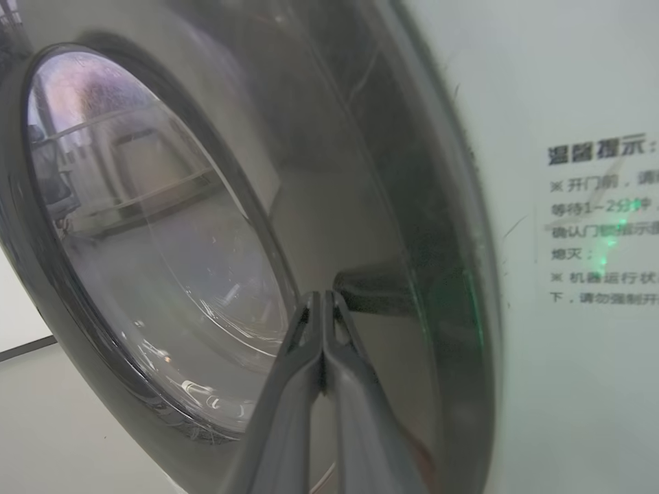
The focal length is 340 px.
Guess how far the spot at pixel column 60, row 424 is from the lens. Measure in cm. ~85.1 cm
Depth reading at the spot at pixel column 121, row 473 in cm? ~68.8 cm
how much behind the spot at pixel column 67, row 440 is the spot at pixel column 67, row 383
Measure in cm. ~19.9 cm
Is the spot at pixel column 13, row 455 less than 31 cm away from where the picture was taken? no
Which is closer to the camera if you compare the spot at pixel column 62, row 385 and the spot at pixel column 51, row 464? the spot at pixel column 51, row 464
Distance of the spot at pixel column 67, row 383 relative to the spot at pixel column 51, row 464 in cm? ~30.9 cm
